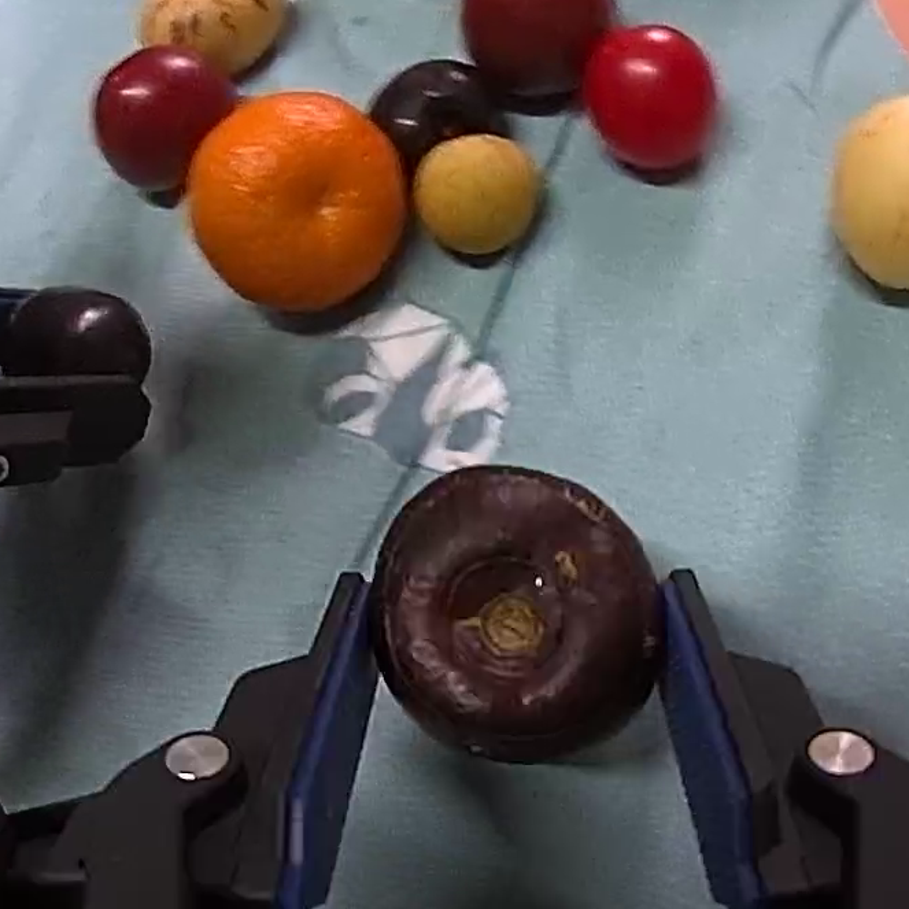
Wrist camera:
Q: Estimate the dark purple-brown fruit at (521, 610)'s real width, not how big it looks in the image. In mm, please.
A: 37 mm
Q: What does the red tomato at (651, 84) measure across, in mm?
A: 29 mm
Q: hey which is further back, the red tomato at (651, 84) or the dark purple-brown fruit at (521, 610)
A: the red tomato
